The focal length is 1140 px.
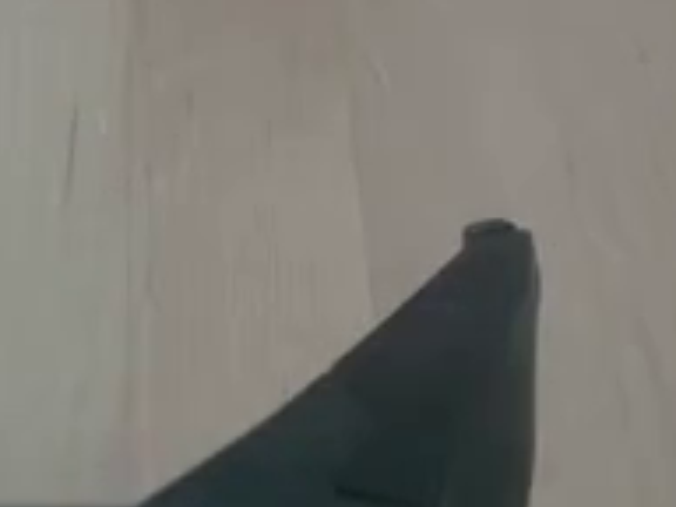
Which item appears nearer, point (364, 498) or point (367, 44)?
point (364, 498)

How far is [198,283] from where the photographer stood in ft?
0.79

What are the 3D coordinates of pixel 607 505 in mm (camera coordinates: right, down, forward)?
(51, 48, 219)

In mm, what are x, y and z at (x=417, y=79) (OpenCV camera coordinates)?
(18, -40, 263)

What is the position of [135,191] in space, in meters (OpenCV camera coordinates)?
(-0.040, -0.013, 0.248)

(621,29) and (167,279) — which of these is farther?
(621,29)

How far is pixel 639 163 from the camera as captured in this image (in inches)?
9.96

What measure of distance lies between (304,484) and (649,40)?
0.23 meters

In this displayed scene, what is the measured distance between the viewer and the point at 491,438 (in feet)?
0.26

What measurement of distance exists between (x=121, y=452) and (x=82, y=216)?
5.0cm

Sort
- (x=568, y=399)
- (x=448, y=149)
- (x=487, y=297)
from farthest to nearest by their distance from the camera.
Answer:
1. (x=448, y=149)
2. (x=568, y=399)
3. (x=487, y=297)

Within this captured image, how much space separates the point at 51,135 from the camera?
0.25m

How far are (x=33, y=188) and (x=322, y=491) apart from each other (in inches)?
7.70

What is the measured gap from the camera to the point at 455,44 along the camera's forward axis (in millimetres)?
267

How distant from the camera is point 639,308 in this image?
0.24 metres

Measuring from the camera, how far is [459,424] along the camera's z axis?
70 millimetres

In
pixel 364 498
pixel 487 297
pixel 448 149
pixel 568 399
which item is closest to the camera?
pixel 364 498

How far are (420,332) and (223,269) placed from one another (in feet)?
0.52

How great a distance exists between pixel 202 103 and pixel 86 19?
3.5 centimetres

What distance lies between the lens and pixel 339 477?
6.6cm

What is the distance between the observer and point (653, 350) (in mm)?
233

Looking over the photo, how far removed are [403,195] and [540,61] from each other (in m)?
0.05

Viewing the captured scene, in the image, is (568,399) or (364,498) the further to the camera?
(568,399)
